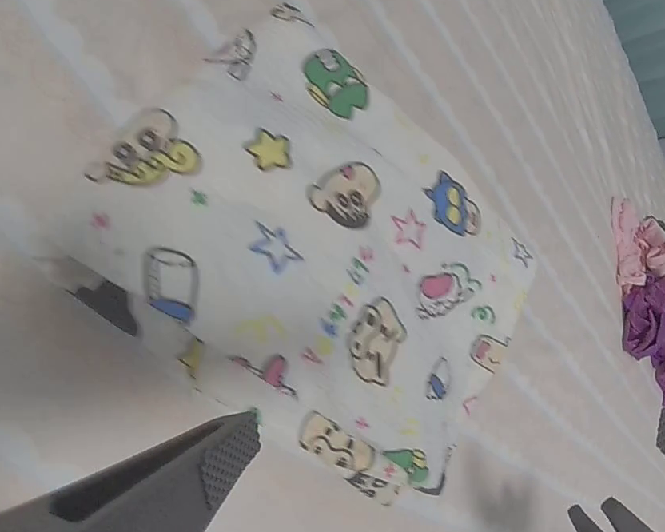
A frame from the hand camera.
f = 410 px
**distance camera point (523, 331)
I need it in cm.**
41.5 cm

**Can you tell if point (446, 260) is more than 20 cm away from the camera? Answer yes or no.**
yes

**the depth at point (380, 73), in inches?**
12.6 in

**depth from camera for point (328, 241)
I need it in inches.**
9.0 in

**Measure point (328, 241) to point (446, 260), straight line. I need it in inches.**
3.9 in

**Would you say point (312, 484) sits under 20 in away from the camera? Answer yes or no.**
yes

